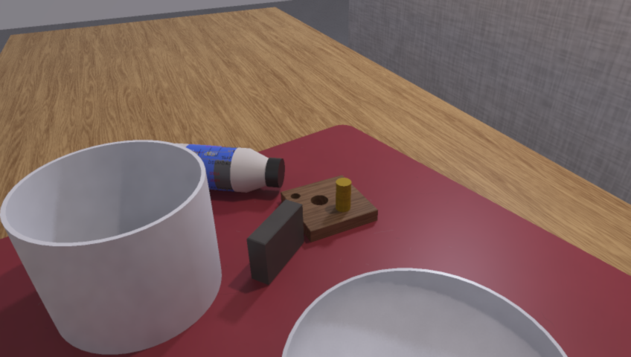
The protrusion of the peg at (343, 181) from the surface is 0.029 meters.
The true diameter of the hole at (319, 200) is 0.017 meters.
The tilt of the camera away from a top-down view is 58 degrees.
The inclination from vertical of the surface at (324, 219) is 90 degrees.
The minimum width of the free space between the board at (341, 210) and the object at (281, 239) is 0.006 meters.
